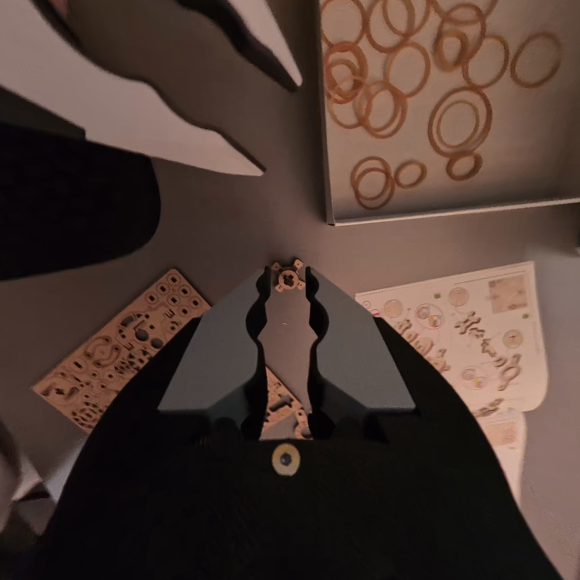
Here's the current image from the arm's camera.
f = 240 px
Compared with point column 573, row 163, is point column 117, row 369 farther from the camera? (Y/N)
Y

How far is point column 497, row 129 from me, looking through this camera? Report lengths in mm. Reply in plain English.
Roughly 164 mm.

Can you measure point column 497, row 129 to point column 117, row 369? Report lengths in mm. Reply in plain English.
Around 345 mm.

